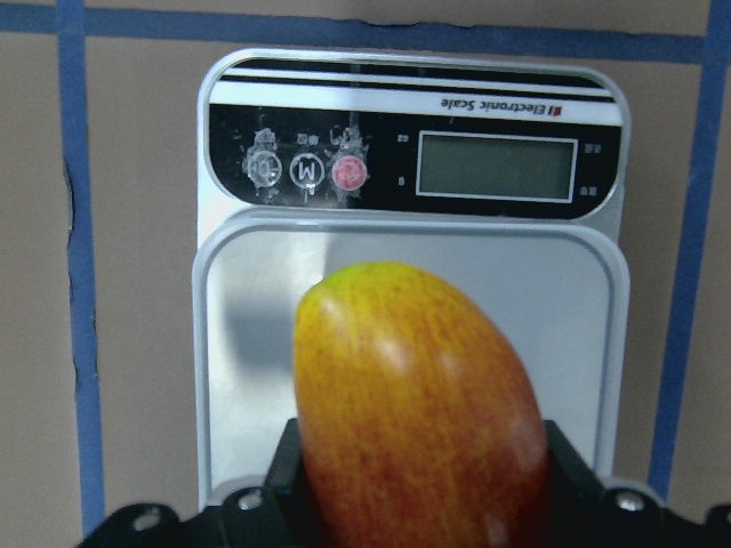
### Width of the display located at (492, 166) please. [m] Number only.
0.021

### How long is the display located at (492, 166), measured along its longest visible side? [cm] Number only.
5.3

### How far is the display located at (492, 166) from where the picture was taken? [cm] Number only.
18.1

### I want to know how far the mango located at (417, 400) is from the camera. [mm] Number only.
116

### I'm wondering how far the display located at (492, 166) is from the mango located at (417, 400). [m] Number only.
0.096

